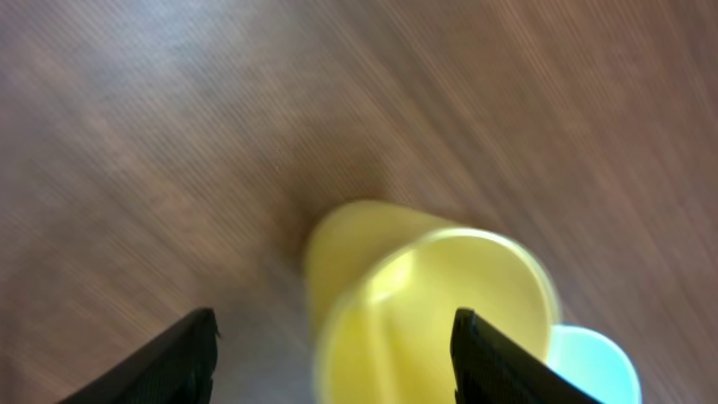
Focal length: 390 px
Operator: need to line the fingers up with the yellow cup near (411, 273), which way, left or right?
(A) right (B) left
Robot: A
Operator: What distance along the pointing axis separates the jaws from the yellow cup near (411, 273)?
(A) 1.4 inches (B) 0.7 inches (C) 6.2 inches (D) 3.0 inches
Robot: D
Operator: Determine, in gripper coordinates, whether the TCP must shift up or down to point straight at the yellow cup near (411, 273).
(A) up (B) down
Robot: B
